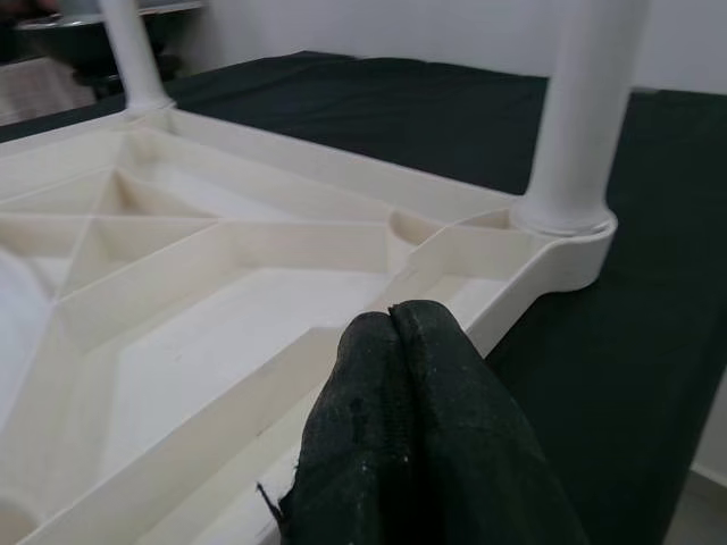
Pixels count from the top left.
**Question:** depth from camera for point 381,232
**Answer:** 23.7 cm.

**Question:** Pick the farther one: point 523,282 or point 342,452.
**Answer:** Point 523,282.

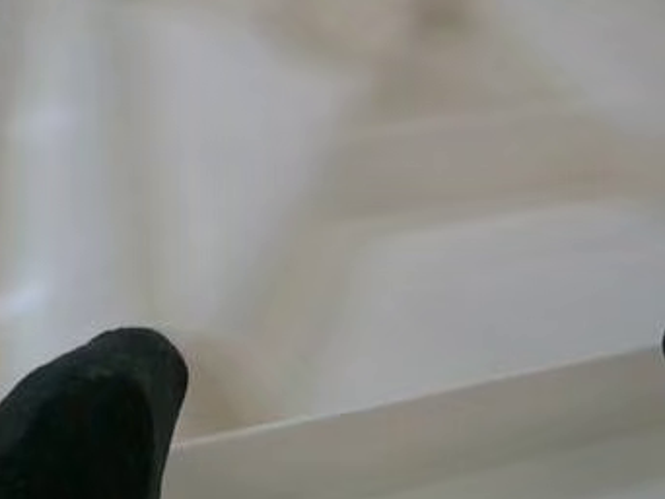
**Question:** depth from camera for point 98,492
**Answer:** 7.7 cm.

